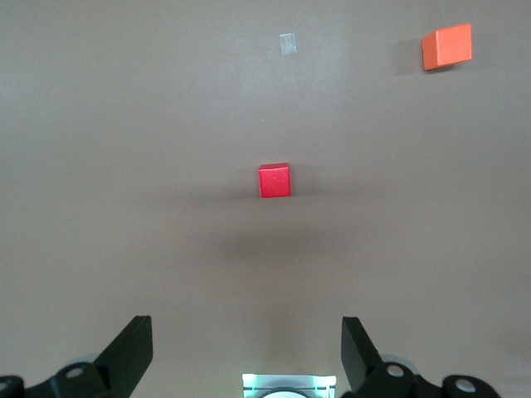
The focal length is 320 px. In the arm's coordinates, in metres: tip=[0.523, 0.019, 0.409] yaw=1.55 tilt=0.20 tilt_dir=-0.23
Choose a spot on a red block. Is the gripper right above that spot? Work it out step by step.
Red block: at (275, 184)
Where the gripper would land: (270, 178)
Error right in the picture ≈ 0.008 m
Error up in the picture ≈ -0.011 m
Picture right, in the arm's axes = (cos(yaw), sin(yaw)) = (cos(1.55), sin(1.55)) = (0.021, 1.000)
Picture up, in the arm's axes = (-sin(yaw), cos(yaw)) = (-1.000, 0.021)
Move = error right * picture right + error up * picture up = 0.008 * (0.021, 1.000) + (-0.011) * (-1.000, 0.021) = (0.011, 0.008) m
New position = tip + move = (0.523, 0.019) + (0.011, 0.008) = (0.534, 0.027) m
Distance to move = sqrt(0.011^2 + 0.008^2) = 0.014 m
Lined up (within 0.02 m)? 0.014 < 0.02, so yes
